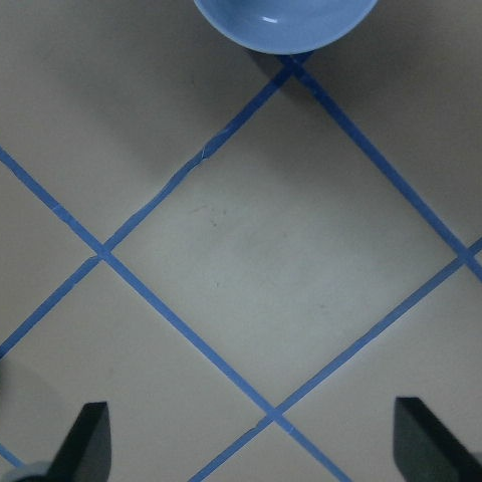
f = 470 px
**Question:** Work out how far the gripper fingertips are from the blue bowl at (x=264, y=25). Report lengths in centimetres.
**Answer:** 31.8

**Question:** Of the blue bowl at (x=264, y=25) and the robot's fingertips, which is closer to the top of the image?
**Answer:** the blue bowl at (x=264, y=25)

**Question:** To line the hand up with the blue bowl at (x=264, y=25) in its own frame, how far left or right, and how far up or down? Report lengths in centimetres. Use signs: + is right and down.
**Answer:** 2.8, -20.7

